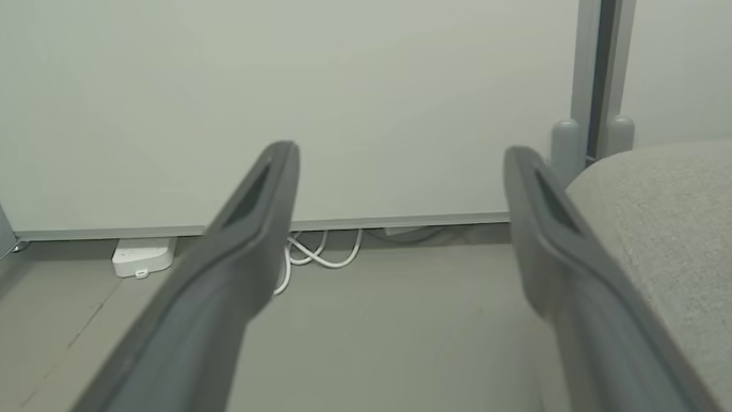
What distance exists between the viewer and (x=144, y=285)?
0.93 meters

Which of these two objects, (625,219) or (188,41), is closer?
(625,219)

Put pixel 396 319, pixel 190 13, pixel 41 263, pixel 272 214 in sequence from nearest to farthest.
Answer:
pixel 272 214
pixel 190 13
pixel 396 319
pixel 41 263

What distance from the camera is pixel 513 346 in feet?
2.42

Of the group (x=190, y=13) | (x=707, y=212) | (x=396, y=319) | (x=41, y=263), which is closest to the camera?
(x=707, y=212)

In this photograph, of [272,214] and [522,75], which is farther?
[522,75]

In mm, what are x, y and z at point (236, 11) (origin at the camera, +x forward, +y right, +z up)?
(705, -180, 268)

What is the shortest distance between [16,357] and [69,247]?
0.27m

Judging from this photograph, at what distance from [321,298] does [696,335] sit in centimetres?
62.8

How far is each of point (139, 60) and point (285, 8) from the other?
0.769 feet

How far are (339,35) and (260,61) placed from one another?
122 millimetres

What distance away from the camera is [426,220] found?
876 millimetres

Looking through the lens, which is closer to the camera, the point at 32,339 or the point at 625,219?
the point at 625,219

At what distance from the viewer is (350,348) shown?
77.1cm

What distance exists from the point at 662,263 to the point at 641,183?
100 millimetres

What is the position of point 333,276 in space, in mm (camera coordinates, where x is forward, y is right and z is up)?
(898, -54, -115)

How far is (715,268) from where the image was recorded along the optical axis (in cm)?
31.7

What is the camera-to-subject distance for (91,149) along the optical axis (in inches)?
33.62

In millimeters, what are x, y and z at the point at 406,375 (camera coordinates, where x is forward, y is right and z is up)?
(723, 53, -221)

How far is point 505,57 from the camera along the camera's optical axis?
706mm

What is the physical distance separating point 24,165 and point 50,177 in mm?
45

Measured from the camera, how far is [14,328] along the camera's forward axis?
2.883ft

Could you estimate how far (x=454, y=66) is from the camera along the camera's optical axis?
0.72m
